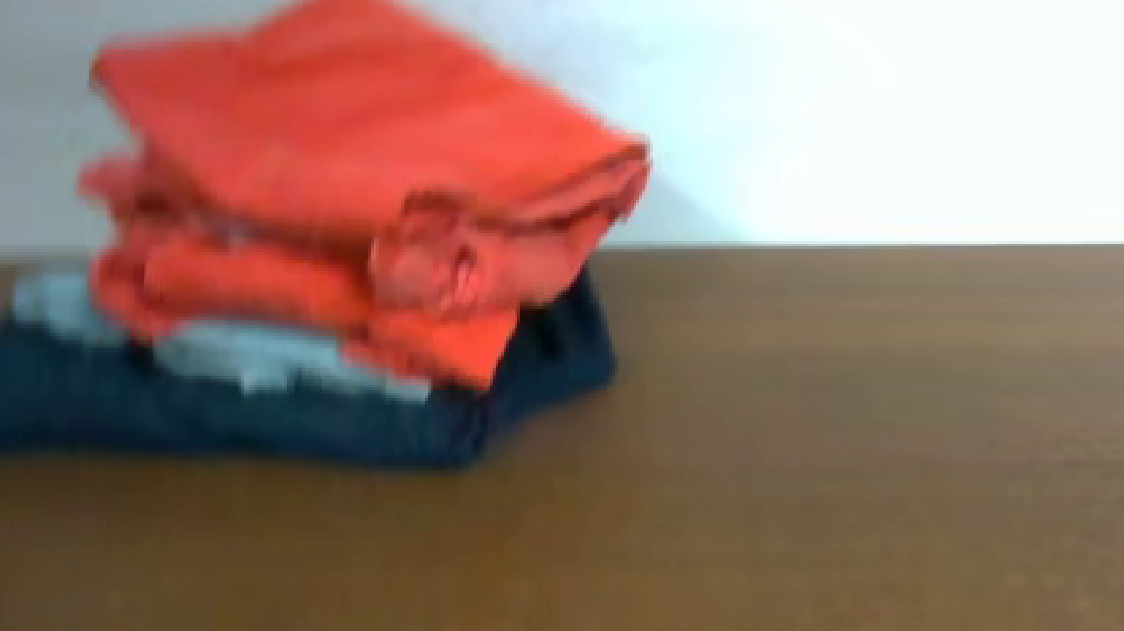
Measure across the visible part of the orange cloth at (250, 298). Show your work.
Physical span ≈ 18.4 cm
Edge pixels: (92, 270), (505, 345)
Span in pixels = √((505 − 92)² + (345 − 270)²) = 420 px
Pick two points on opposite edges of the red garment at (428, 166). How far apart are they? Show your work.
Physical span ≈ 22.0 cm
Edge pixels: (150, 41), (594, 242)
Span in pixels = √((594 − 150)² + (242 − 41)²) = 487 px
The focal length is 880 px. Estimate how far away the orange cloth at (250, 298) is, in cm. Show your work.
Distance from the camera = focal length × physical span / span in pixels = 880 × 18.4 / 420 = 38.6 cm
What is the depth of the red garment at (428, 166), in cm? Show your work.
Distance from the camera = focal length × physical span / span in pixels = 880 × 22.0 / 487 = 39.8 cm
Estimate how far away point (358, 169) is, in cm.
34.9
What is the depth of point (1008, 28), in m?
0.529
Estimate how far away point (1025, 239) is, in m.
0.603
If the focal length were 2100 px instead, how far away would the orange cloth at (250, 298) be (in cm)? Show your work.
Distance from the camera = focal length × physical span / span in pixels = 2100 × 18.4 / 420 = 92.0 cm
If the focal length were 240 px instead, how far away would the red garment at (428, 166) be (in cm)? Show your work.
Distance from the camera = focal length × physical span / span in pixels = 240 × 22.0 / 487 = 10.8 cm
